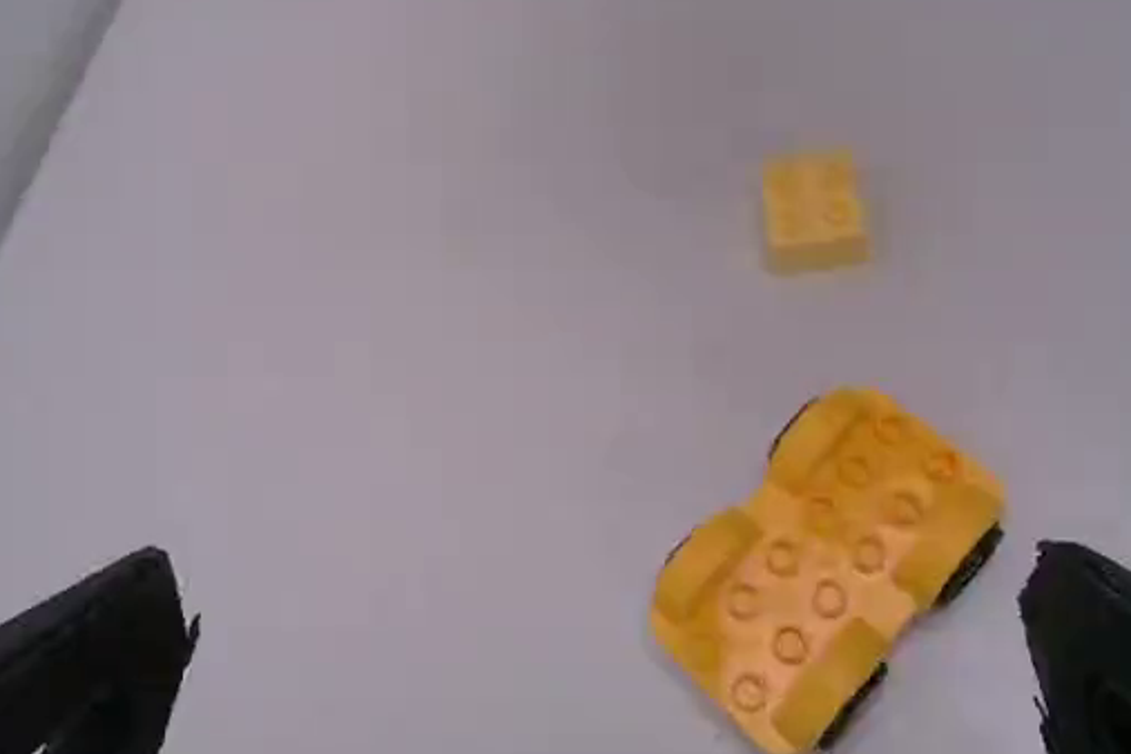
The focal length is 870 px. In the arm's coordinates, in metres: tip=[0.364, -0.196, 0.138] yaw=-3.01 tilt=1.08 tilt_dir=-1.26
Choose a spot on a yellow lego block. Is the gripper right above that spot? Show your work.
Yellow lego block: pixel (786, 603)
Where the gripper would land: (796, 739)
Offset right in the picture ≈ 0.001 m
Offset up in the picture ≈ 0.031 m
Picture right, in the arm's axes = (cos(yaw), sin(yaw)) = (cos(-3.01), sin(-3.01)) = (-0.991, -0.131)
Picture up, in the arm's axes = (-sin(yaw), cos(yaw)) = (0.131, -0.991)
Move = offset right × picture right + offset up × picture up = 0.001 × (-0.991, -0.131) + 0.031 × (0.131, -0.991) = (0.003, -0.031) m
Target = tip + move = (0.364, -0.196) + (0.003, -0.031) = (0.367, -0.227) m
Distance to move = √(0.003² + (-0.031)²) = 0.031 m
Lined up (within 0.02 m)? 0.031 ≥ 0.02, so no
